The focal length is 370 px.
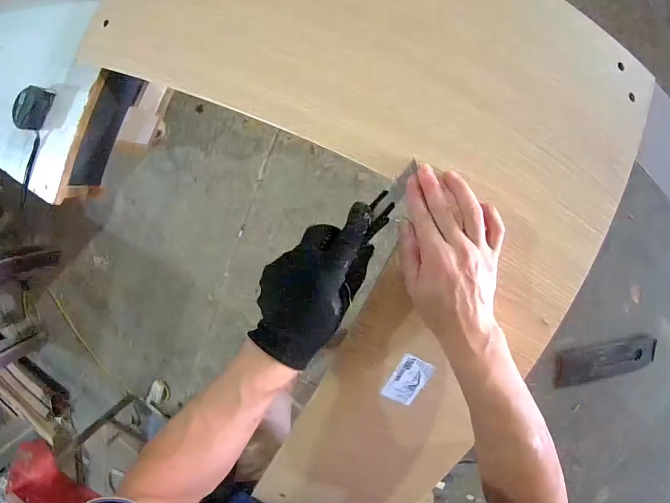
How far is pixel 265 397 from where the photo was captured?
331mm

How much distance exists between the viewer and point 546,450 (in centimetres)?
27.5

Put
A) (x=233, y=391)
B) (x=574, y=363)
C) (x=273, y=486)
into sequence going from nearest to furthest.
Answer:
(x=233, y=391)
(x=574, y=363)
(x=273, y=486)

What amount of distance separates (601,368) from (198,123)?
1.279 m

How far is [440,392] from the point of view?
1.325 ft

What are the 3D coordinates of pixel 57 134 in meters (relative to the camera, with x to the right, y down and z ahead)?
(-0.381, -0.173, 0.391)

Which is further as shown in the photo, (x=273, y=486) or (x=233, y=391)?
(x=273, y=486)

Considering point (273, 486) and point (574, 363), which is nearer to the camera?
point (574, 363)

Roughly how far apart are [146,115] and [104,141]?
539mm

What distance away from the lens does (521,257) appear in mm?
369

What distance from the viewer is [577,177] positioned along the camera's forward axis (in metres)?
0.353

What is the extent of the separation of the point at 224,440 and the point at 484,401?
0.256 m

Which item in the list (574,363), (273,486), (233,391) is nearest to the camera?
(233,391)

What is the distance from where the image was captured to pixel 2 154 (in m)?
0.406

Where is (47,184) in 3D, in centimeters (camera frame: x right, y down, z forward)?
(-40.7, -10.4, 40.6)

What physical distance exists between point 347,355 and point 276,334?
0.328ft

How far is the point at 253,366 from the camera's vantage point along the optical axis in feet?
1.110

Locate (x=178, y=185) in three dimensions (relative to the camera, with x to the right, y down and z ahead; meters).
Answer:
(-0.536, -0.235, 1.193)

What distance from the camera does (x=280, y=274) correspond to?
35.5cm

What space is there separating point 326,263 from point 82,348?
1.584m

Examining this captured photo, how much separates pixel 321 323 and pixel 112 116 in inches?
17.03

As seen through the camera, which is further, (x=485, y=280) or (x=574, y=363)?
(x=574, y=363)

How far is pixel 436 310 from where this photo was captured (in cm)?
33.5
